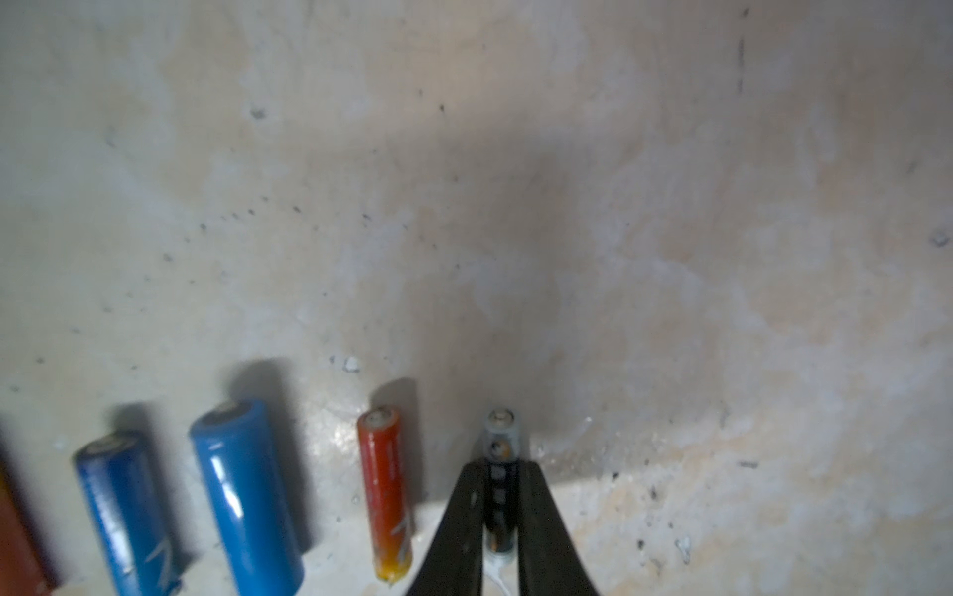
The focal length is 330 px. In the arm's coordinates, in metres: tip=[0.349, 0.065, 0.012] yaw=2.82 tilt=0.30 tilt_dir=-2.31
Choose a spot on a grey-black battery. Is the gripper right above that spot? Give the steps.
Grey-black battery: pixel (500, 438)
Spot straight below the gripper: (487, 483)
Error right in the picture ≈ 0.003 m
Error up in the picture ≈ 0.017 m
Picture right, in the arm's axes = (cos(yaw), sin(yaw)) = (cos(2.82), sin(2.82)) = (-0.949, 0.316)
Picture up, in the arm's axes = (-sin(yaw), cos(yaw)) = (-0.316, -0.949)
Move = error right * picture right + error up * picture up = 0.003 * (-0.949, 0.316) + 0.017 * (-0.316, -0.949) = (-0.008, -0.015) m
New position = tip + move = (0.349, 0.065) + (-0.008, -0.015) = (0.341, 0.050) m
Distance to move = sqrt((-0.008)^2 + (-0.015)^2) = 0.017 m
Lined up (within 0.02 m)? 0.017 < 0.02, so yes
